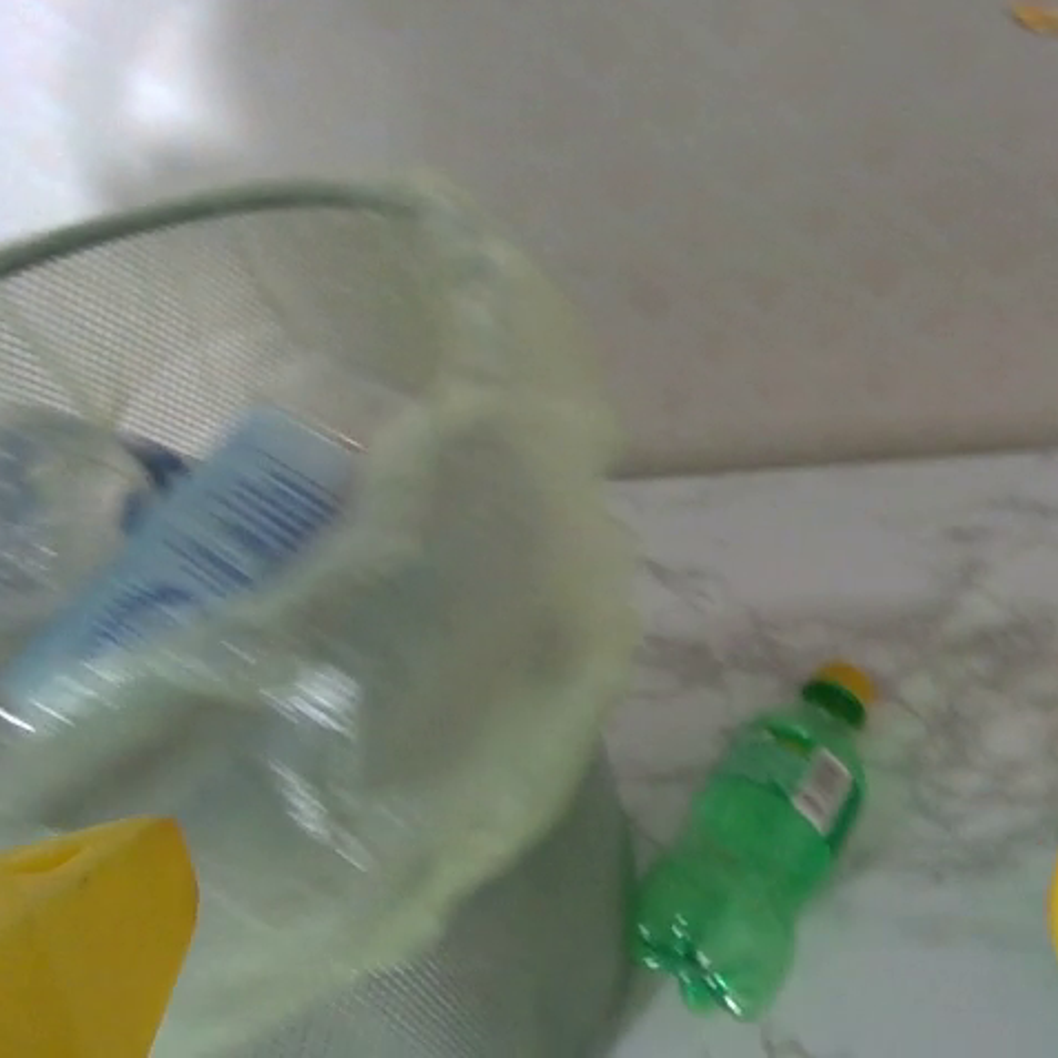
- the green bottle seen at [721, 901] actual length: 6.2 inches
- gripper opening for the green bottle seen at [721, 901]: 2.3 inches
